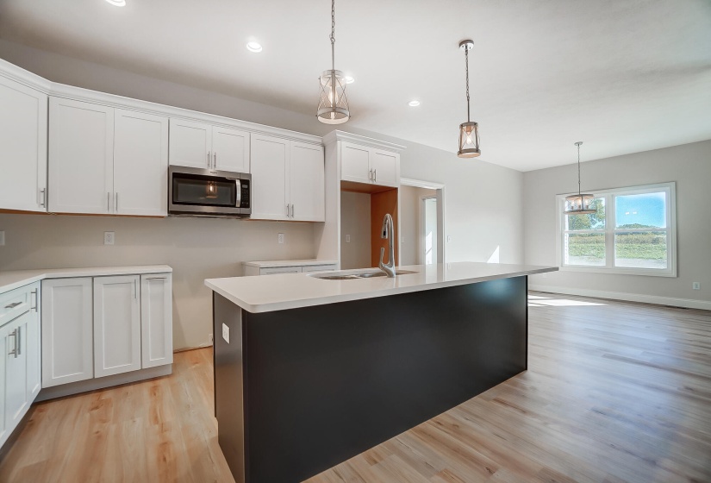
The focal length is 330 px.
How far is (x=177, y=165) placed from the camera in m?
3.04

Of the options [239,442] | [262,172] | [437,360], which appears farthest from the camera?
[262,172]

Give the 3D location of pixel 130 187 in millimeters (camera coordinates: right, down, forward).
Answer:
(-1921, -460, 2824)

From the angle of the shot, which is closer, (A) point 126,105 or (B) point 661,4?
(B) point 661,4

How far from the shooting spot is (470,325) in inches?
95.3

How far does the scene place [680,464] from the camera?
1.67 metres

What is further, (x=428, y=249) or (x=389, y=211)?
(x=428, y=249)

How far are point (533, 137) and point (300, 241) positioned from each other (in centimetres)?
395

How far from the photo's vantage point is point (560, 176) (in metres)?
7.02

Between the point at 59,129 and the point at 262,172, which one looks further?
the point at 262,172

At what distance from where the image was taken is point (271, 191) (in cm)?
356

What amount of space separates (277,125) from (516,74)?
2.59m

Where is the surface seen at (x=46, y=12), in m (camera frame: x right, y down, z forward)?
(-2.13, -1.57, 2.27)

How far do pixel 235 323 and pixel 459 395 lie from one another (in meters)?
1.68

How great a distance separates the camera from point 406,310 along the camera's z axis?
1982mm

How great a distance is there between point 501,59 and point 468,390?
2.75m

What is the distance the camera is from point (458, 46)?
8.82ft

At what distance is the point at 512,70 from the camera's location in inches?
122

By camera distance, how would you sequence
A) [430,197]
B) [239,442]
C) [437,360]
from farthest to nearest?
[430,197] > [437,360] > [239,442]

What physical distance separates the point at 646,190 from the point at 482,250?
2.97 m

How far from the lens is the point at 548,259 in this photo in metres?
7.21

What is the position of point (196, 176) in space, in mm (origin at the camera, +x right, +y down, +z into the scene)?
(-1474, -601, 3057)

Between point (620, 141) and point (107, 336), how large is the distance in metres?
7.21
